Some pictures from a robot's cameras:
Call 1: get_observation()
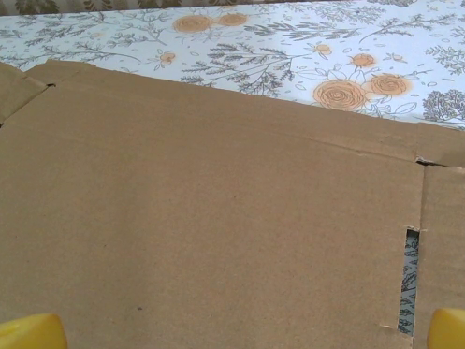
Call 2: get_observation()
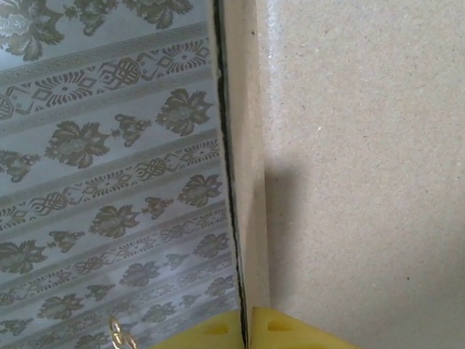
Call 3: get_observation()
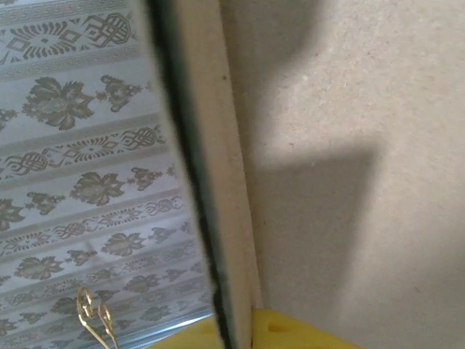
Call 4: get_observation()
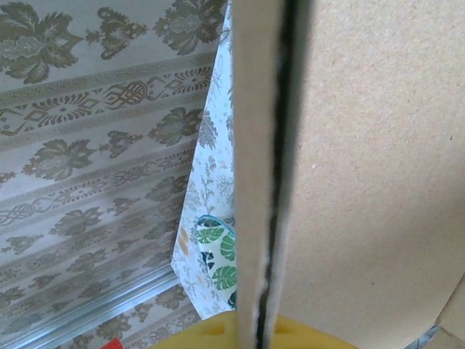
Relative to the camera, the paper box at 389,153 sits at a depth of 0.12 m.
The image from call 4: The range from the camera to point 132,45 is 0.32 m.
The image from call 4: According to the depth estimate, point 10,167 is 0.36 m from the camera.
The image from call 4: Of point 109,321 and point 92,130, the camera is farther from point 109,321.
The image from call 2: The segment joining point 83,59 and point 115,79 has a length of 0.04 m.
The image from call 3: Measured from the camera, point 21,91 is 0.38 m away.
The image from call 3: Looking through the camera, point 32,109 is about 0.40 m away.
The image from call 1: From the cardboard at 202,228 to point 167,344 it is 0.06 m.
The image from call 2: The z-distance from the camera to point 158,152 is 0.49 m.
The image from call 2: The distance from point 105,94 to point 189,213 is 0.24 m.
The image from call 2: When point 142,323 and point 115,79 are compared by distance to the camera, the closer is point 115,79.
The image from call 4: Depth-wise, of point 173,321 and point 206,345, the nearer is point 206,345.
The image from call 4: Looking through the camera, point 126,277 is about 0.77 m away.
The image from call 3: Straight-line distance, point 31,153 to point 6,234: 0.15 m.
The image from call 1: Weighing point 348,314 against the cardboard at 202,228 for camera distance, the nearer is point 348,314.
